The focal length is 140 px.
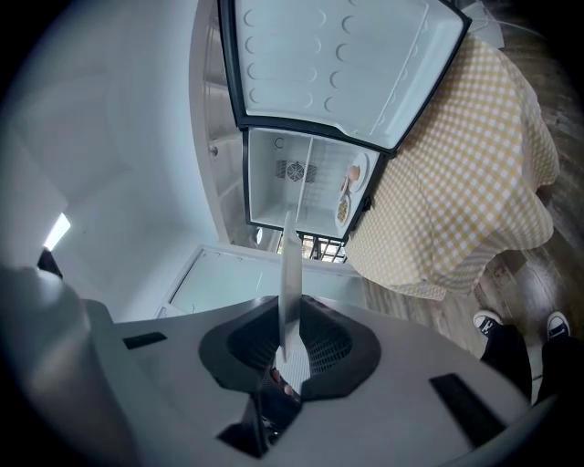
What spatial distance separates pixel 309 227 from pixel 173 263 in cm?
210.8

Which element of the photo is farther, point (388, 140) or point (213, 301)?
point (213, 301)

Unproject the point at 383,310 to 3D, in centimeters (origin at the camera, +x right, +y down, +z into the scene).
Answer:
(95.9, 84.7, 118.6)

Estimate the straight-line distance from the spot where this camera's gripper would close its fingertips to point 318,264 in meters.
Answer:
1.82

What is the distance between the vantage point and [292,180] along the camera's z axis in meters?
0.67

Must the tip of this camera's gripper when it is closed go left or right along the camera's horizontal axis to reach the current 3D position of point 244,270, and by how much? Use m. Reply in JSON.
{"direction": "left", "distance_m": 0.644}

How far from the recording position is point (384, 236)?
1.254 ft

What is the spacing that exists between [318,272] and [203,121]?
7.409 ft

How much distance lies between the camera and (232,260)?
182.7 cm

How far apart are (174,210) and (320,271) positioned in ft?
7.96

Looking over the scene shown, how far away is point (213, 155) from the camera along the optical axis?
2450 mm

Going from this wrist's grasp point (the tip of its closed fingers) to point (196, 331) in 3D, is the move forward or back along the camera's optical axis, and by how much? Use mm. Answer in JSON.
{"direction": "back", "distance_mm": 59}

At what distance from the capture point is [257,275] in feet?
5.59

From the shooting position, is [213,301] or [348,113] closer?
[348,113]

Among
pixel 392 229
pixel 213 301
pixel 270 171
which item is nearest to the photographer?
pixel 392 229

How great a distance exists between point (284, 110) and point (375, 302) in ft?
6.08

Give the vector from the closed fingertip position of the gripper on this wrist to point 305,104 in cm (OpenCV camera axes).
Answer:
(3.5, -34.8, 14.8)

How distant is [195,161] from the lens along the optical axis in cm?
121.9

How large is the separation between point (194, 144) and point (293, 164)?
1.24 metres

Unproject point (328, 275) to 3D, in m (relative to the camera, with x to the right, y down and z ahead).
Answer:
(0.475, 0.615, 1.792)

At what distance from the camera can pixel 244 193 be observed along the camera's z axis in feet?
1.70

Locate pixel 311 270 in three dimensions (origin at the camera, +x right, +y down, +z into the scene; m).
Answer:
(0.252, 0.540, 1.823)

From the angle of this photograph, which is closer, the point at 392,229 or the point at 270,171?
the point at 392,229

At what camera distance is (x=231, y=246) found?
195.1cm

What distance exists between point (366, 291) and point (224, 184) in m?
4.19

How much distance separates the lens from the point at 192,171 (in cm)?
130.5

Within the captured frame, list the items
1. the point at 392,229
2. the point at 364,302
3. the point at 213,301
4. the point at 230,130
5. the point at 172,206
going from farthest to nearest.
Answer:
the point at 230,130 → the point at 172,206 → the point at 364,302 → the point at 213,301 → the point at 392,229
